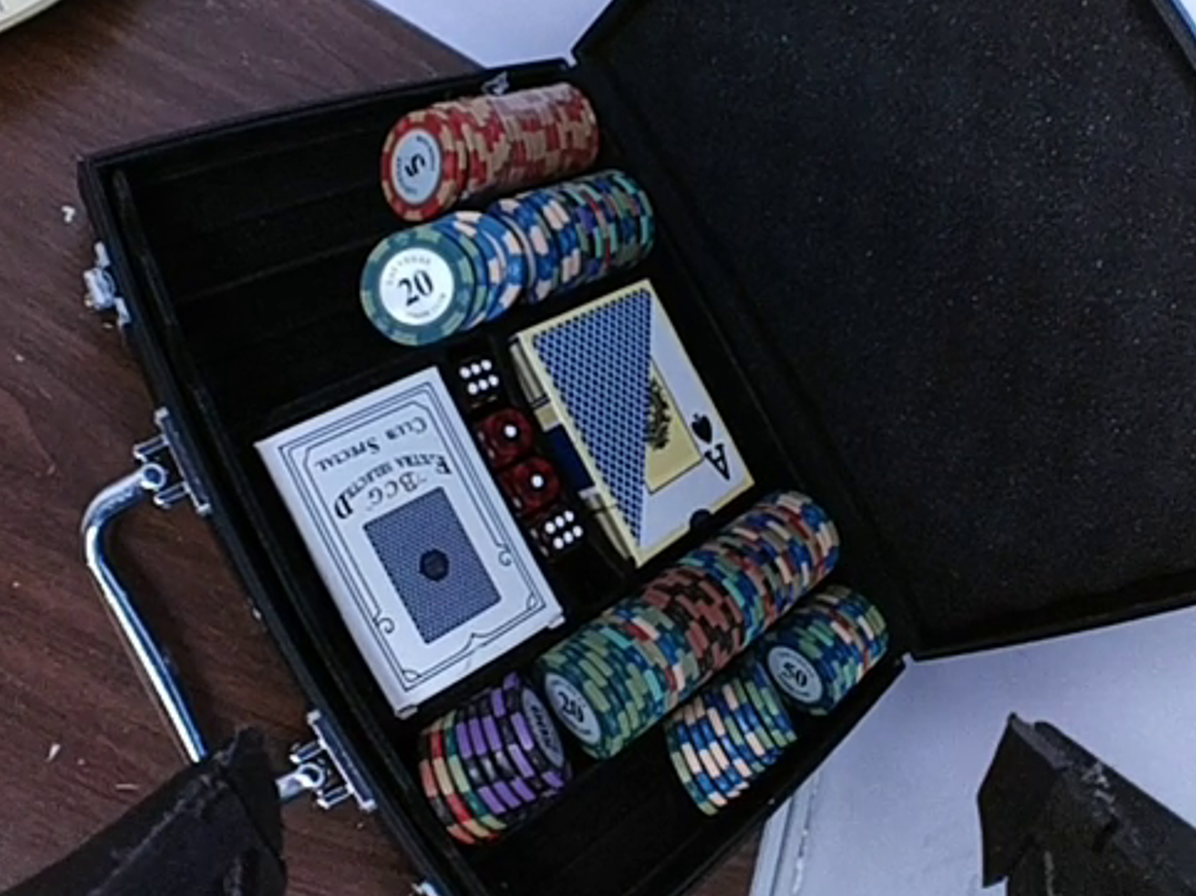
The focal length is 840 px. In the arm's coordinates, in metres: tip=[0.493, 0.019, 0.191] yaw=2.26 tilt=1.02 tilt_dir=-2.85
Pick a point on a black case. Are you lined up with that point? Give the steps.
Black case: at (981, 266)
Spot straight below the gripper: (359, 763)
Gap right in the picture ≈ 0.162 m
Gap up in the picture ≈ 0.151 m
Picture right, in the arm's axes = (cos(yaw), sin(yaw)) = (cos(2.26), sin(2.26)) = (-0.636, 0.772)
Picture up, in the arm's axes = (-sin(yaw), cos(yaw)) = (-0.772, -0.636)
Move = gap right · picture right + gap up · picture up = 0.162 · (-0.636, 0.772) + 0.151 · (-0.772, -0.636) = (-0.220, 0.029) m
Goal = tip + move = (0.493, 0.019) + (-0.220, 0.029) = (0.273, 0.048) m
Distance to move = √((-0.220)² + 0.029²) = 0.222 m
Lined up (within 0.02 m)? 0.222 ≥ 0.02, so no
